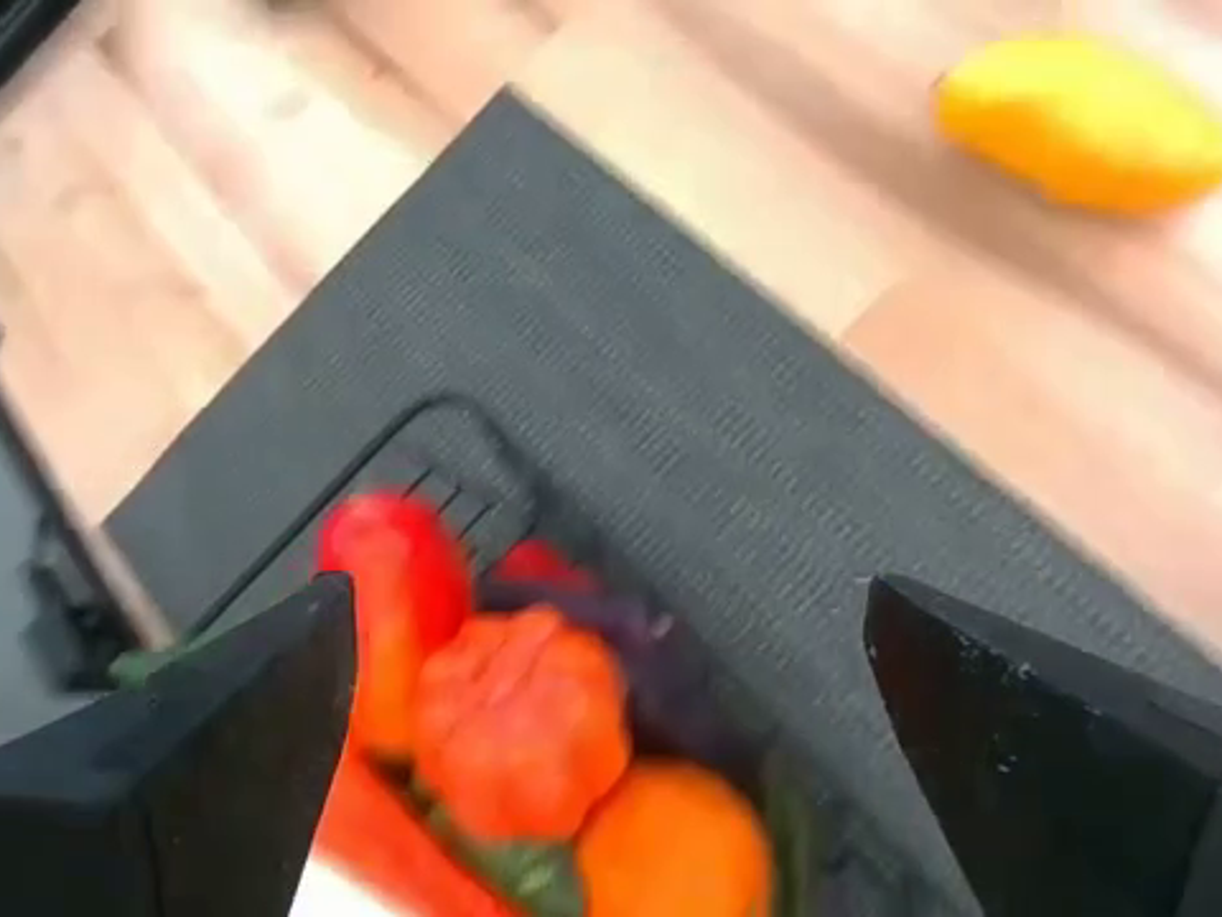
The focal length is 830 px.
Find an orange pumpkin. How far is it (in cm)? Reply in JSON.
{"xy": [520, 689], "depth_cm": 26.7}
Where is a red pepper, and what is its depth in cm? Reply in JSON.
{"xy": [390, 546], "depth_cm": 29.8}
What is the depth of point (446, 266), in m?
0.464
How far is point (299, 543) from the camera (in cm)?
45.3
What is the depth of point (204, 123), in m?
0.546
